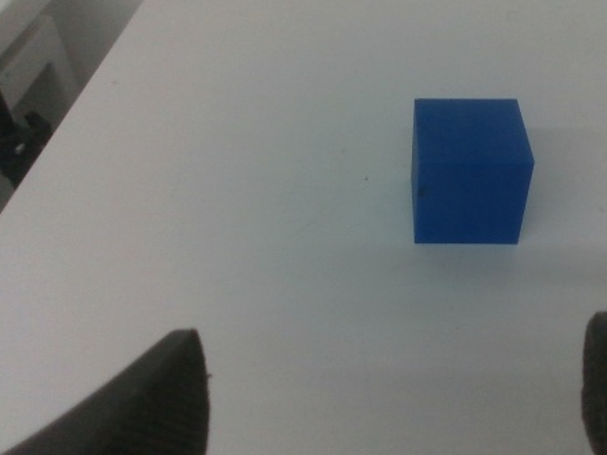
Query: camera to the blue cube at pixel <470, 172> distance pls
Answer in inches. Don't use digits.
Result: Ten inches
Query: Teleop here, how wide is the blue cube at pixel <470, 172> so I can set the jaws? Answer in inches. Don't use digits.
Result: Two inches
